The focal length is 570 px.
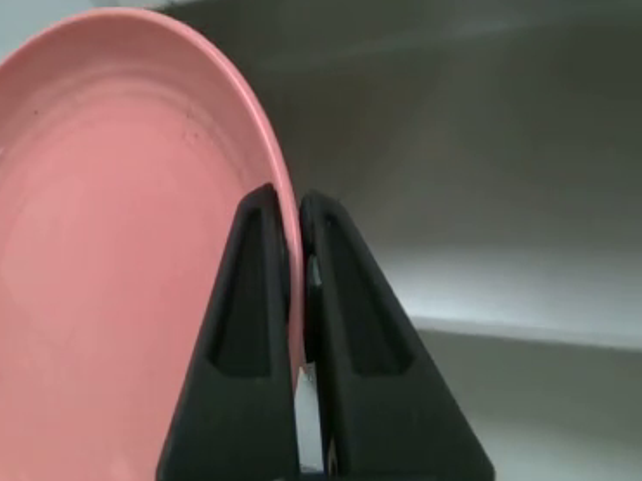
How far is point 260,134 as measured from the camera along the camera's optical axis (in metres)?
0.114

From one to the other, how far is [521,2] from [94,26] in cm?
67.4

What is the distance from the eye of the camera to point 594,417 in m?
0.622

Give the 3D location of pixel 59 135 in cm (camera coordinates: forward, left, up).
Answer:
(16.3, 8.1, 3.2)

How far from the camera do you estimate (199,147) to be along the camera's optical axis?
0.142 m

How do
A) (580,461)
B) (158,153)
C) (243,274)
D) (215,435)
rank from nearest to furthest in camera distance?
(215,435) < (243,274) < (158,153) < (580,461)

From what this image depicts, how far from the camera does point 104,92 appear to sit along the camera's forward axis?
156mm

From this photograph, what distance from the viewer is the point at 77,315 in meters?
0.157

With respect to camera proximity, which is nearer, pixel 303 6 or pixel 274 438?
pixel 274 438

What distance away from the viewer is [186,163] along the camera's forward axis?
0.145 metres

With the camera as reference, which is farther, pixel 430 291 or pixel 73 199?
pixel 430 291

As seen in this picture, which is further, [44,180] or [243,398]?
[44,180]

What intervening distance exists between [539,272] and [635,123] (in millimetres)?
186

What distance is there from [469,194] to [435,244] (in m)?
0.066

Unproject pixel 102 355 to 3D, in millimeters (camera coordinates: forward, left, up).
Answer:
(152, 61, -32)

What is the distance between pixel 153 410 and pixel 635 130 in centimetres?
51.4

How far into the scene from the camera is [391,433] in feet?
0.241

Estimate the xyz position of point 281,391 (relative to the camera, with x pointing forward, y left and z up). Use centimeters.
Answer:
(7.7, 0.6, -2.1)

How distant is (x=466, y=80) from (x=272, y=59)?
12.57 inches

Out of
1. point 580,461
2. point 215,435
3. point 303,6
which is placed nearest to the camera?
point 215,435

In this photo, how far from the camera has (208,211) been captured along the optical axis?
0.462 feet

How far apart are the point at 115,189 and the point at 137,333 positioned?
0.042m

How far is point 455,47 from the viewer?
2.342 ft
